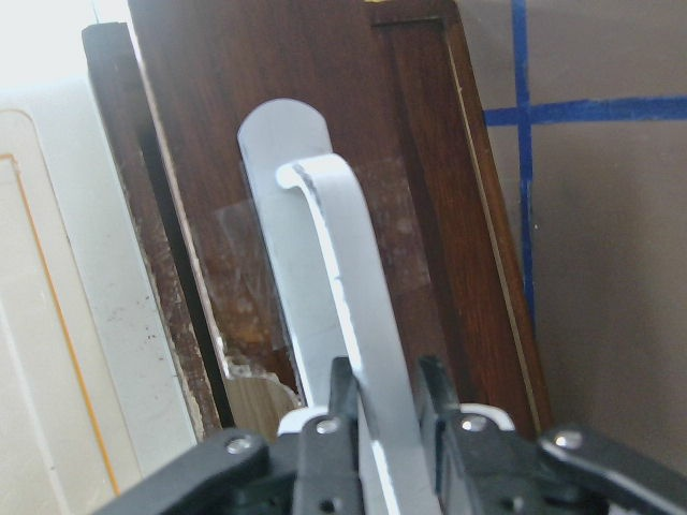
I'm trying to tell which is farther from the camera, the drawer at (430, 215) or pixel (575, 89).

The drawer at (430, 215)

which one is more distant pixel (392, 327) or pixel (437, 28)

Pixel (437, 28)

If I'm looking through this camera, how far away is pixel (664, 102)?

About 20.7 cm

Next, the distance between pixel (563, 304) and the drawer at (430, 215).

About 9.2 cm

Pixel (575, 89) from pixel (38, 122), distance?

About 24.8 cm

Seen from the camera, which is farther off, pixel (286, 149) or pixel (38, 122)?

Pixel (38, 122)

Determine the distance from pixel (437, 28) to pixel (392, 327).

About 22.1 cm

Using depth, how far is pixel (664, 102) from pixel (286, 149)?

About 15.9 cm

